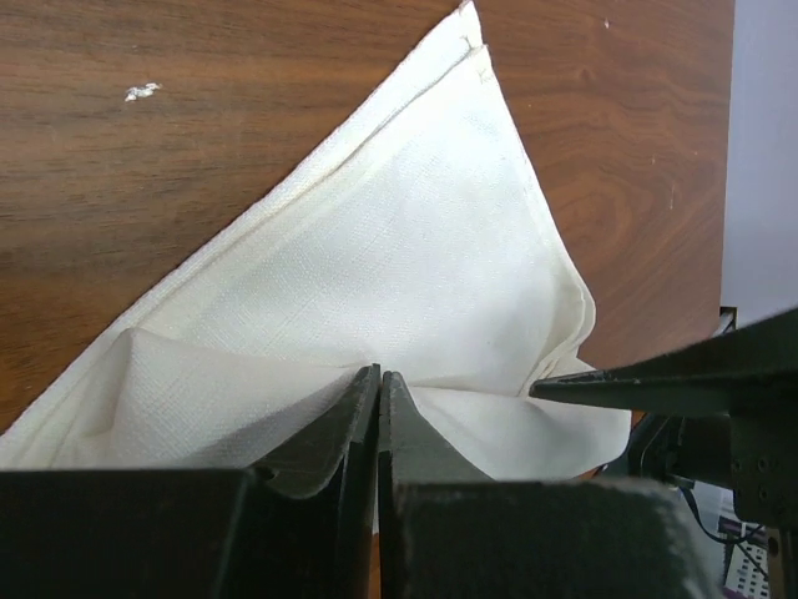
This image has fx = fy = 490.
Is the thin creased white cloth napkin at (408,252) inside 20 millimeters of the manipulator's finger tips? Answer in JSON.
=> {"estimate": false}
